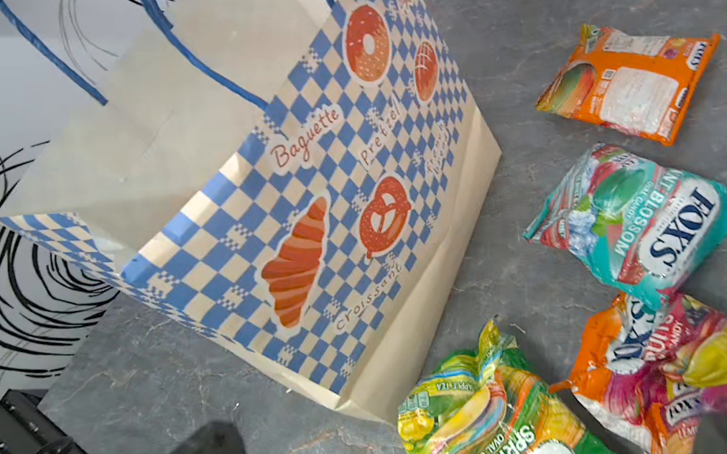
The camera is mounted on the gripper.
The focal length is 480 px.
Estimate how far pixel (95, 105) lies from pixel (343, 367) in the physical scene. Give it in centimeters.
about 24.8 cm
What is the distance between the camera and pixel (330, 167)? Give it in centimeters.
about 29.0 cm
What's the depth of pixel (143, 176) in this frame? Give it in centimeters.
about 41.4 cm
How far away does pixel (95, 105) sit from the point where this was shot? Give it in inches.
about 15.2 in
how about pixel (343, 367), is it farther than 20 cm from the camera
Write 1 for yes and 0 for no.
1
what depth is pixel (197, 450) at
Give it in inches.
about 3.7 in
